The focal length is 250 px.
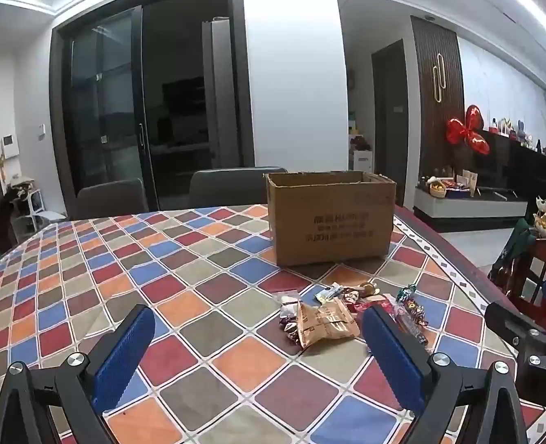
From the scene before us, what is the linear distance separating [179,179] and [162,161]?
258mm

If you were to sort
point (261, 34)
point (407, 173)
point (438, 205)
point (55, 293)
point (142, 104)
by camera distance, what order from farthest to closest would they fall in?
point (407, 173) > point (438, 205) > point (142, 104) > point (261, 34) > point (55, 293)

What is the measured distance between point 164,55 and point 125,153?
41.95 inches

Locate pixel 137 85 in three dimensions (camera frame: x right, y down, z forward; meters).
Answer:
(-0.888, -0.939, 1.334)

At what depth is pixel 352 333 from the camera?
0.29m

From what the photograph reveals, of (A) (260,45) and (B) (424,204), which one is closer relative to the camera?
(A) (260,45)

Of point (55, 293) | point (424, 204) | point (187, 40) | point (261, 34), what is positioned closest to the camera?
point (55, 293)

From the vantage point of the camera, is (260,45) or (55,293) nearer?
(55,293)

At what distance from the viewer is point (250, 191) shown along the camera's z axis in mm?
876

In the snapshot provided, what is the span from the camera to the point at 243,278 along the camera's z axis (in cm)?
43.6

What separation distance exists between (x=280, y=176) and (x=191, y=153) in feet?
6.79

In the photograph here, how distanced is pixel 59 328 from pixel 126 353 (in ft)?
1.29

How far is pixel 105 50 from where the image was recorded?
1.20 metres

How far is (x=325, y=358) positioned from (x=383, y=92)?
11.763ft

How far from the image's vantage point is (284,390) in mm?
228

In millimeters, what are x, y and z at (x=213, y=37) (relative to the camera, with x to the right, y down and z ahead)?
(-384, -1282, 1358)

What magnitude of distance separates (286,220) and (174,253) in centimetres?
27.2

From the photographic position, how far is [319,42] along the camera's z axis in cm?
122.4

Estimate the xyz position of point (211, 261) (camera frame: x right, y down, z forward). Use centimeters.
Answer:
(-12.4, 7.9, 49.1)

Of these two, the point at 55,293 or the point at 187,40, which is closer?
the point at 55,293

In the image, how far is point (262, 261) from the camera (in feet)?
1.59

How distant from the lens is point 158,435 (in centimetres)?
16.3

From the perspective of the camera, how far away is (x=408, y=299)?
1.093ft
